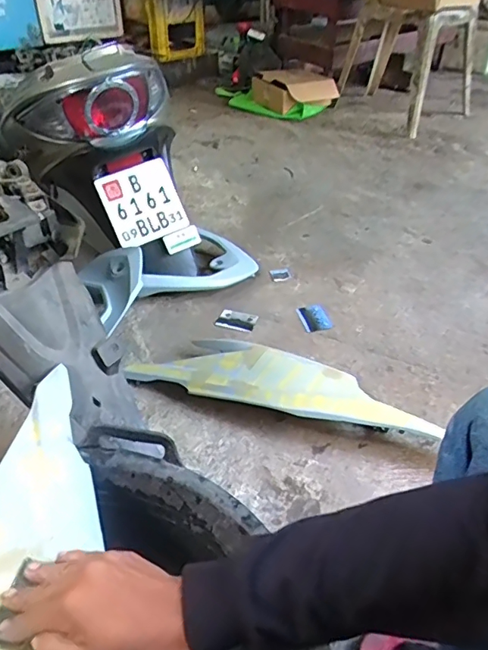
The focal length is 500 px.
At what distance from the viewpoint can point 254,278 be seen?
1253mm

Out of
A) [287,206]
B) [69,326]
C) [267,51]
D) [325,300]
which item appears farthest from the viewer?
[267,51]

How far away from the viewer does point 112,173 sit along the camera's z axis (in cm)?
112.5

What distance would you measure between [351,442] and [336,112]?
1594 mm

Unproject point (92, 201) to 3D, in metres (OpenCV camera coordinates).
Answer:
(-0.349, -0.286, 1.151)

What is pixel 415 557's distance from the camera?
0.327 m

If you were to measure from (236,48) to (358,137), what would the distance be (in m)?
0.784

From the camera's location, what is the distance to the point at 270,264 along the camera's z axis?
1.282 meters

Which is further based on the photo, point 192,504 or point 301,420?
point 301,420

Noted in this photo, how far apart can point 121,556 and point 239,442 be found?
1.651 feet

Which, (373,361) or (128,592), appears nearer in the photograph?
(128,592)

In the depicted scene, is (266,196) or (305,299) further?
(266,196)

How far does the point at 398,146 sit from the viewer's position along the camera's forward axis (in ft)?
5.880

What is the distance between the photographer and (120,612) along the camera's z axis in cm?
34.9

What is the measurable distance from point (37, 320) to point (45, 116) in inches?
23.07

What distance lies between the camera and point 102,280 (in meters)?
1.101

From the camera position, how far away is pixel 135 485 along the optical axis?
1.853 feet

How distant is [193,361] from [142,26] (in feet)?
6.219

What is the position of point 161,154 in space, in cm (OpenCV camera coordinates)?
(-19.2, -39.6, 115.5)

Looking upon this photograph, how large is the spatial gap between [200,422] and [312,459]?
0.212m

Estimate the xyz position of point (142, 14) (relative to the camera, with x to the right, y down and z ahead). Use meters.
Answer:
(-0.446, -1.357, 2.180)

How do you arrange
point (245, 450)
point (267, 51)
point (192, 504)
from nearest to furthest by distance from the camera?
point (192, 504)
point (245, 450)
point (267, 51)

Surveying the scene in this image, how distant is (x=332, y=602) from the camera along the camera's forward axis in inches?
13.35
